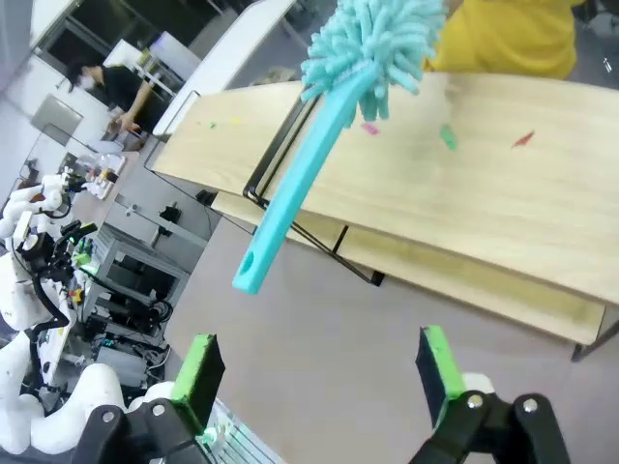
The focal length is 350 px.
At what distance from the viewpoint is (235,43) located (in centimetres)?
177.5

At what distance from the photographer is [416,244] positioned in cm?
28.9

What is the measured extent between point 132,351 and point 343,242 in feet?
8.123

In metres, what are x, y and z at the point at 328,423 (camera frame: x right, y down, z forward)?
(0.035, 0.346, 0.599)

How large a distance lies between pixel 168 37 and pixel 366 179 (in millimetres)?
4695

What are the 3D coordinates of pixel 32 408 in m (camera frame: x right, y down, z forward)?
(-0.784, 0.475, 0.679)

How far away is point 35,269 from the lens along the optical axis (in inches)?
22.54

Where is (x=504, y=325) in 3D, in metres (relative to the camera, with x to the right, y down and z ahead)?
(0.314, 0.137, 0.494)

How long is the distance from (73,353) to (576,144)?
266.9 centimetres

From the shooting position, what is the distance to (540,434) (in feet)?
0.220

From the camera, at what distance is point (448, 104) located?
1.040ft

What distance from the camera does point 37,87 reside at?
14.090 ft

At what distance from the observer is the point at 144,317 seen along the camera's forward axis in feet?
7.517

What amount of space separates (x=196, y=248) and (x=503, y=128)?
2581 millimetres

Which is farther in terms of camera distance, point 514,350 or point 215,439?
point 215,439

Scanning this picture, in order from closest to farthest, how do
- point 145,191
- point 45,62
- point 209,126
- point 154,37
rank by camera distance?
point 209,126
point 145,191
point 45,62
point 154,37

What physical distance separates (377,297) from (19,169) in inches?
254.78

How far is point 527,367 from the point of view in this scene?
444mm

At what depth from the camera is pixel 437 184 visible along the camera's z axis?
0.950 feet

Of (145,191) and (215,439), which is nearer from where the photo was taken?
(215,439)

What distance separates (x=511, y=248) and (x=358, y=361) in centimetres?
45.2

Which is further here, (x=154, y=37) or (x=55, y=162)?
(x=154, y=37)

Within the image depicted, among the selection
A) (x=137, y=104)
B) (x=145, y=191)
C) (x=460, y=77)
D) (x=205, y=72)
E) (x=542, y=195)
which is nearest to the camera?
(x=542, y=195)
